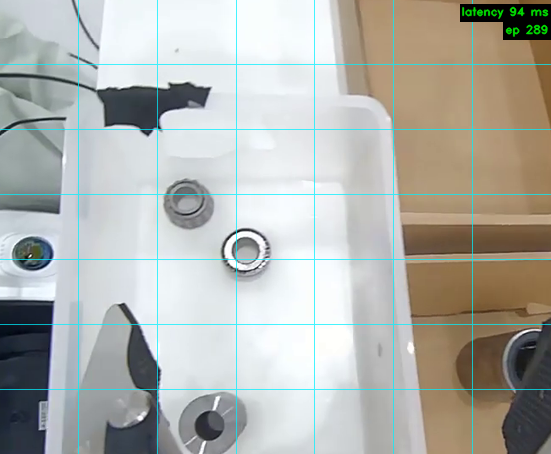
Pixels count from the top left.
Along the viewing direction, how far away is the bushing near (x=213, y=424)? 0.252 m
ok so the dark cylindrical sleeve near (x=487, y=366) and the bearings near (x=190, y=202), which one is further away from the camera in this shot The bearings
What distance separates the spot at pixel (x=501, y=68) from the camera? 0.391 m
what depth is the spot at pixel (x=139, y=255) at 0.338 m
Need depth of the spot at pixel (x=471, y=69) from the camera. 0.391 m
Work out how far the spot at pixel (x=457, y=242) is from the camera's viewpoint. 0.287 m
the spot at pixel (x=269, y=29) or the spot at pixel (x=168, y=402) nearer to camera The spot at pixel (x=168, y=402)
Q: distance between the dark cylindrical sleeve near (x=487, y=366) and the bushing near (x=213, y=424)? 0.188 m
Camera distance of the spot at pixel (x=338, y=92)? 0.387 m
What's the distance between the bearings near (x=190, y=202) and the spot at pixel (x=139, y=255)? 0.056 m
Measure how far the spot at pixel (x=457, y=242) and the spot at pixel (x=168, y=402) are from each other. 0.244 m
